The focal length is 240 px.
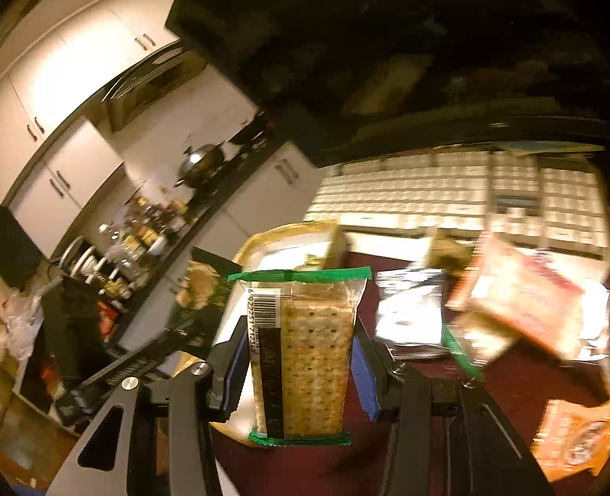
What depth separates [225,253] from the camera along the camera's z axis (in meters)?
1.059

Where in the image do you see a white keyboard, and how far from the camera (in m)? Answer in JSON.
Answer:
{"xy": [459, 192], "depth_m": 0.231}

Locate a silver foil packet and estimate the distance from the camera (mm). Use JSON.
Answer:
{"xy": [410, 315], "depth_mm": 189}

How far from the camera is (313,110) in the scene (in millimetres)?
348

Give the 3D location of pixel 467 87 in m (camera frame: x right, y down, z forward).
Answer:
(0.186, -0.186, 0.187)

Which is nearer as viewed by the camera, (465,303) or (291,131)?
(465,303)

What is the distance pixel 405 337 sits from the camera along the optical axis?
0.180m

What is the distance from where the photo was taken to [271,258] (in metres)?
0.428

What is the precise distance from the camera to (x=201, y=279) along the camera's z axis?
0.196 meters

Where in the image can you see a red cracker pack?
[518, 300]

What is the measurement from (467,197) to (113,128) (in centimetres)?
165.0

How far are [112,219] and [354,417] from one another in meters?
1.536

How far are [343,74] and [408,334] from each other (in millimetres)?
318

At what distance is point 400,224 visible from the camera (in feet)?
0.888

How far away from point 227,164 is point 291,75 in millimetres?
1135

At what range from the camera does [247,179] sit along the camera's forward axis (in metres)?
1.103

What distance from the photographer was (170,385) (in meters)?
0.065

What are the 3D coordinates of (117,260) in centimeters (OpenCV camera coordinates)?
(-96.7, 5.3, 98.0)

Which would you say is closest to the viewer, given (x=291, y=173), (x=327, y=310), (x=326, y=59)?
(x=327, y=310)

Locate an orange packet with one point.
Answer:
(578, 438)

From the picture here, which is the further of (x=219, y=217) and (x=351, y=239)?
(x=219, y=217)
